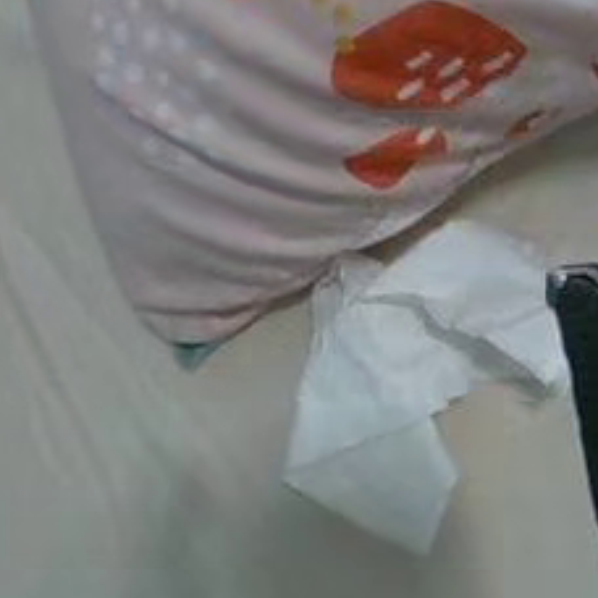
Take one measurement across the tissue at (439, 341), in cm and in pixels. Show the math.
Real size ≈ 11.1 cm
Endpoints: (309, 496), (521, 245)
Size in the image = √((521 − 309)² + (496 − 245)²) = 329 px
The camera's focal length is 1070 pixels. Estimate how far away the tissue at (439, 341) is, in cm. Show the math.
Distance from the camera = focal length × real size / size in the image = 1070 × 11.1 / 329 = 36.1 cm
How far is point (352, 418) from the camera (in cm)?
35.5
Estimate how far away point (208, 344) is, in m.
0.42
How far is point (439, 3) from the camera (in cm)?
25.3
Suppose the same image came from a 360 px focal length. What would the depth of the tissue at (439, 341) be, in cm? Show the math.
Distance from the camera = focal length × real size / size in the image = 360 × 11.1 / 329 = 12.1 cm
